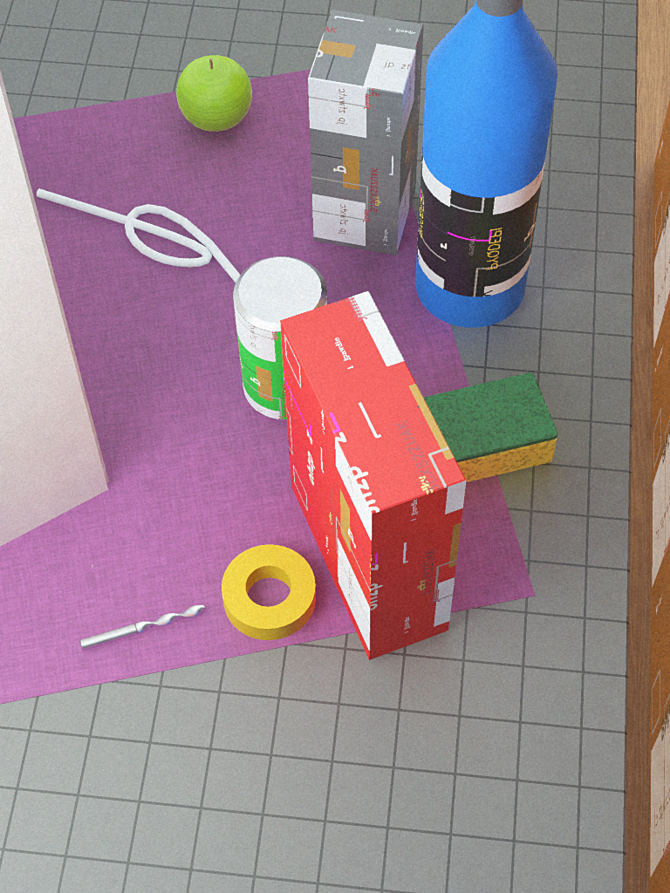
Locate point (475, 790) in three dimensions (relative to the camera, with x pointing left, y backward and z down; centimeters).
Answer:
(-9.3, -103.8, 22.7)

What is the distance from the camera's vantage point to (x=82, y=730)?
1063 millimetres

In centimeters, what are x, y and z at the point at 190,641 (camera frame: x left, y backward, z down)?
(10.0, -109.6, 13.6)

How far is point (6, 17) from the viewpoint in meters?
1.42

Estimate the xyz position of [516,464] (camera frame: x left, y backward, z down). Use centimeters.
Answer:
(-13.3, -115.5, 1.3)

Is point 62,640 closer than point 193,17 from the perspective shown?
Yes

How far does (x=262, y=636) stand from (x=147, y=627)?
0.08 meters

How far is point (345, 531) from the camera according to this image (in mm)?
1010

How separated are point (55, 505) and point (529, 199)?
405mm

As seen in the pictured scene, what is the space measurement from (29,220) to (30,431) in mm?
198

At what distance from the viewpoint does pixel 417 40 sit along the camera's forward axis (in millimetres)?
1142

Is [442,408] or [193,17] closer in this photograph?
[442,408]

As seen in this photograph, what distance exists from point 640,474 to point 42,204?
0.94 metres

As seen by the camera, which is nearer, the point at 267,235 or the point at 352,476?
the point at 352,476

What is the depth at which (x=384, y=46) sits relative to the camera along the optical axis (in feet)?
3.74

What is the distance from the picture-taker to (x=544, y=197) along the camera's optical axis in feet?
4.28

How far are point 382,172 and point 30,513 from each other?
1.200 ft

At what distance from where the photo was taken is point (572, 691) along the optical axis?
3.522 ft

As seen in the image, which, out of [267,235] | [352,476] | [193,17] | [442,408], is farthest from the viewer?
[193,17]

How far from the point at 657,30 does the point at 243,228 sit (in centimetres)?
129.3

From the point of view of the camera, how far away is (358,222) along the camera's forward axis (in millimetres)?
1247

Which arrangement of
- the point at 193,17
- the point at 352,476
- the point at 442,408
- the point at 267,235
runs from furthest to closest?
1. the point at 193,17
2. the point at 267,235
3. the point at 442,408
4. the point at 352,476

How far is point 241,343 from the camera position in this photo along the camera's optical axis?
1.13m
